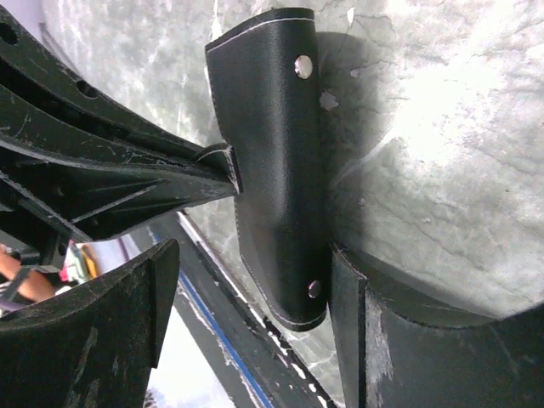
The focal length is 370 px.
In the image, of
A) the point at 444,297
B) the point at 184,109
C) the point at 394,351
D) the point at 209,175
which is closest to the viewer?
the point at 394,351

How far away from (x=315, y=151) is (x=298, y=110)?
0.015m

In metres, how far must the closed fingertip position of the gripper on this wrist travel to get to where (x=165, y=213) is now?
0.065

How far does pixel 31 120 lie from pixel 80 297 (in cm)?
7.9

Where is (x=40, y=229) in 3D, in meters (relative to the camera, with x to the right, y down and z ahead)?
(-0.111, 0.012, 0.173)

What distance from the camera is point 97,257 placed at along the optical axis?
0.711m

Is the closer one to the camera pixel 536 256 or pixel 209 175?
pixel 536 256

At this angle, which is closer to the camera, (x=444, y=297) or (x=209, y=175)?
(x=444, y=297)

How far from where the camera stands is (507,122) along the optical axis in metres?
0.089

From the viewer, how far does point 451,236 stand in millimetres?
109

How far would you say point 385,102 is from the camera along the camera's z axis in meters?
0.115

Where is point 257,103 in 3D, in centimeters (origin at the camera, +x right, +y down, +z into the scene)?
(-0.5, -3.4, 12.6)

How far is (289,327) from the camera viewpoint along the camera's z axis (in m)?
0.145

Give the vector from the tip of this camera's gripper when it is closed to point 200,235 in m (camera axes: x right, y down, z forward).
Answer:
(-0.044, 0.005, 0.118)

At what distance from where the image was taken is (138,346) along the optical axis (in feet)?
0.330

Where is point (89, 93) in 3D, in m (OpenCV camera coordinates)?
(-0.078, -0.047, 0.154)

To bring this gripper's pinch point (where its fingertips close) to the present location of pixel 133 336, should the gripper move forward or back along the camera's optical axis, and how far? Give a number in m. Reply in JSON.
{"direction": "back", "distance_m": 0.052}

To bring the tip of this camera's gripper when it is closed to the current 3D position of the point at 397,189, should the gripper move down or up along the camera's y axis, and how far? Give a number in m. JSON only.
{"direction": "up", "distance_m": 0.023}

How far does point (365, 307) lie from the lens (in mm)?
90

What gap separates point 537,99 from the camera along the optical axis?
83 millimetres

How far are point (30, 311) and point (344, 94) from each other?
110mm

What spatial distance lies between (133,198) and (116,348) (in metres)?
0.108

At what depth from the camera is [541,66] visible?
0.081 m

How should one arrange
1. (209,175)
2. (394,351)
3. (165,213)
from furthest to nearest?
(165,213)
(209,175)
(394,351)

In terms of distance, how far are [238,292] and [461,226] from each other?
16.0 cm

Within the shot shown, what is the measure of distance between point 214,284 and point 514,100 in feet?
0.723

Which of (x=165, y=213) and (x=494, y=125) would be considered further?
(x=165, y=213)
